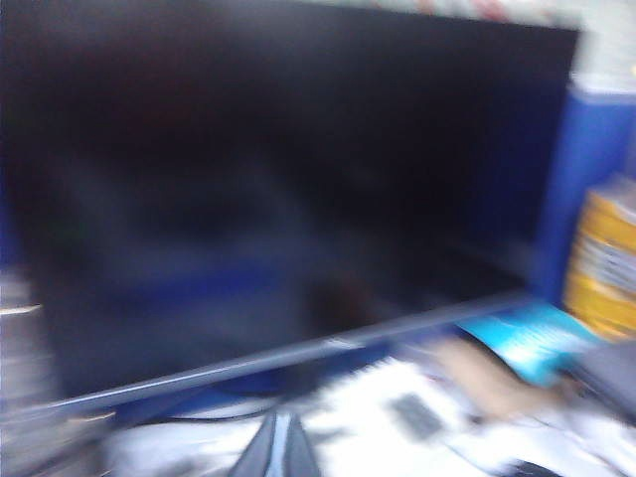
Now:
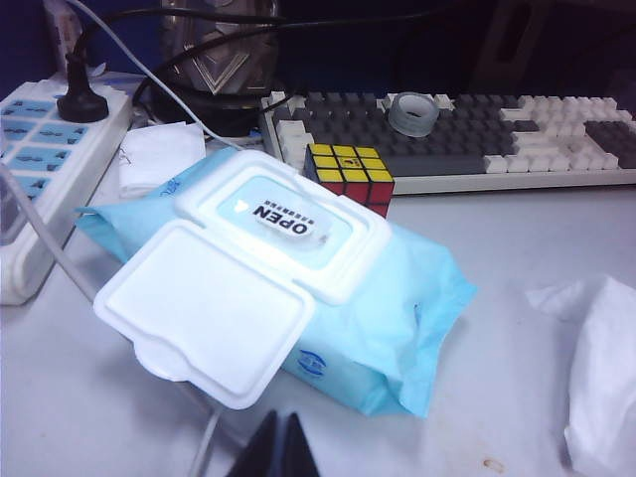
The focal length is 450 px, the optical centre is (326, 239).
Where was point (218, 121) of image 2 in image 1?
out of view
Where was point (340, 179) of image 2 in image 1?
out of view
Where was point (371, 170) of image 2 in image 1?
out of view
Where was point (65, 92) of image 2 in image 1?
out of view
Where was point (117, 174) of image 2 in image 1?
out of view
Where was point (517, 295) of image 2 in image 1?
out of view
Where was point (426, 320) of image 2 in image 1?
out of view
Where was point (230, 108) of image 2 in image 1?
out of view
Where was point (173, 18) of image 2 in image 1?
out of view
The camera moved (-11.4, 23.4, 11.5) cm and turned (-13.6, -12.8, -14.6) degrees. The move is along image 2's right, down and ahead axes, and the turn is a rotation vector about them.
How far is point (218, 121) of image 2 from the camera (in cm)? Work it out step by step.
Same point in image 1: out of view, so can't triangulate
Depth by eye ≈ 45.9 cm
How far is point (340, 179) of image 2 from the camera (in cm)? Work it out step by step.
Same point in image 1: out of view, so can't triangulate
Depth by eye ≈ 31.9 cm
